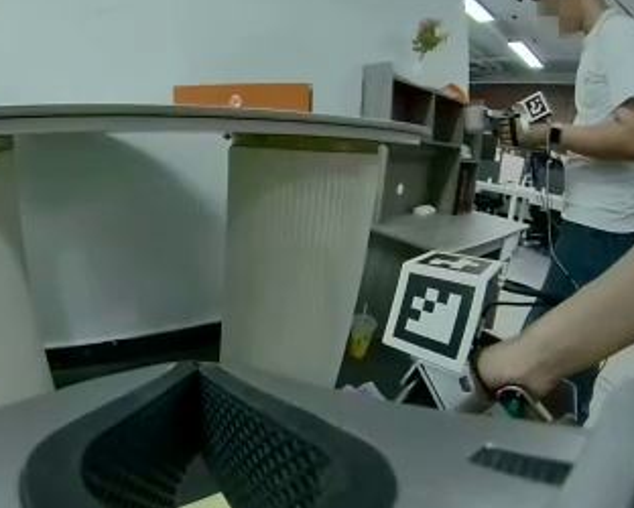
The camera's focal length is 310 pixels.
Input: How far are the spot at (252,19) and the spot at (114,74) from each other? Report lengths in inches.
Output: 18
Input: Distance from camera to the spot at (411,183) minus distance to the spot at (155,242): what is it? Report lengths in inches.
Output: 28
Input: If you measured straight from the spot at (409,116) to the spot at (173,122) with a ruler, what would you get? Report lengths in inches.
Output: 49
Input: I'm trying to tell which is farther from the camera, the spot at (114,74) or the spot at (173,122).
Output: spot at (114,74)
